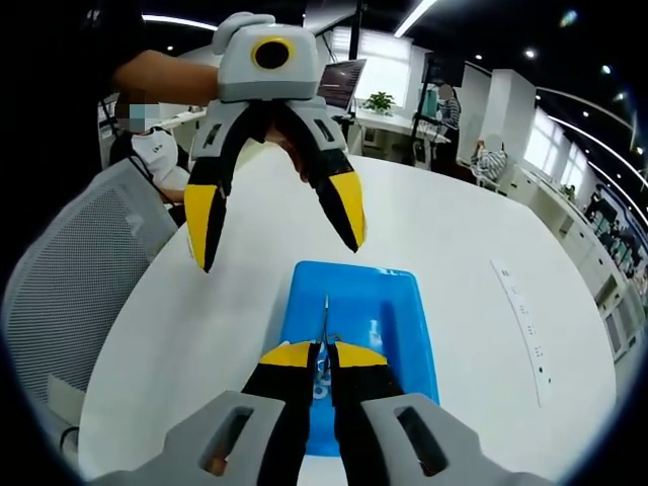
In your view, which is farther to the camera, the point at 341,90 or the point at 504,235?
the point at 341,90

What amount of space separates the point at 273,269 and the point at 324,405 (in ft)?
0.565

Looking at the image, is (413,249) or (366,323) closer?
(366,323)

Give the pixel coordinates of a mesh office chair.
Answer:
[91, 263]

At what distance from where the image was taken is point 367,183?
497mm

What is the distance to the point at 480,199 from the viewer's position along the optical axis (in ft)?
1.800

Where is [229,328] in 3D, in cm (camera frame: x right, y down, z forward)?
(-10.1, 8.5, 19.7)

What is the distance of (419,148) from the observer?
1965 millimetres

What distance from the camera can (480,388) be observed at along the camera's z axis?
152 mm

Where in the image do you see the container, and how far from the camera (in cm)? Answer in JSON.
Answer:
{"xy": [369, 293], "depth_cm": 22.8}

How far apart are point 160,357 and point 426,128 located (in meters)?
2.340

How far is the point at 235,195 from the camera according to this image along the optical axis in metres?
0.399

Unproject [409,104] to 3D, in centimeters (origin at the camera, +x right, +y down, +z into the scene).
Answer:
(155.8, -265.0, 310.1)

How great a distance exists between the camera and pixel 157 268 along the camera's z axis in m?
0.237

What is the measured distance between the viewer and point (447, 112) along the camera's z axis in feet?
4.513

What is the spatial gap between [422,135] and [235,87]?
2.086 m

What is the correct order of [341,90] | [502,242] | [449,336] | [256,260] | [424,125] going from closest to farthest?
[449,336] → [256,260] → [502,242] → [341,90] → [424,125]

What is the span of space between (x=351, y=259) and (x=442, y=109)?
1882 millimetres

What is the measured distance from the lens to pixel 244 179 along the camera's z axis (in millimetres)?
460
